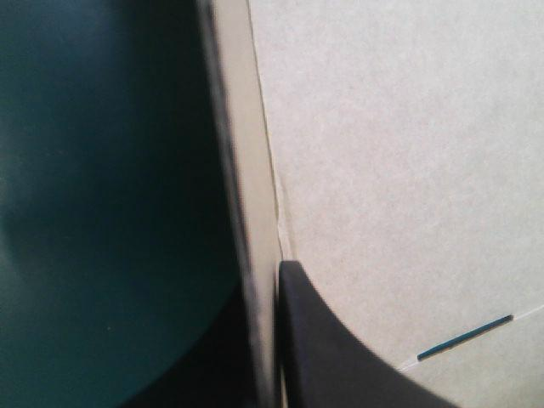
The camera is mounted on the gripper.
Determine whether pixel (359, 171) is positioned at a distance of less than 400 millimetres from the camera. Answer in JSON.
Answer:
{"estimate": true}
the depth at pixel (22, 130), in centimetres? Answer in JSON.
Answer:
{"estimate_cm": 12.2}
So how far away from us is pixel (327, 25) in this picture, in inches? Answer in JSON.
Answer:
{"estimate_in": 5.7}
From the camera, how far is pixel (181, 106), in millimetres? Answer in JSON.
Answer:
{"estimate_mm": 136}
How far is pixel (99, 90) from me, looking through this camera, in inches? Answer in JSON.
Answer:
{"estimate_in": 5.0}
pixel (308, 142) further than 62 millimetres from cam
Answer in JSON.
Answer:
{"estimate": true}
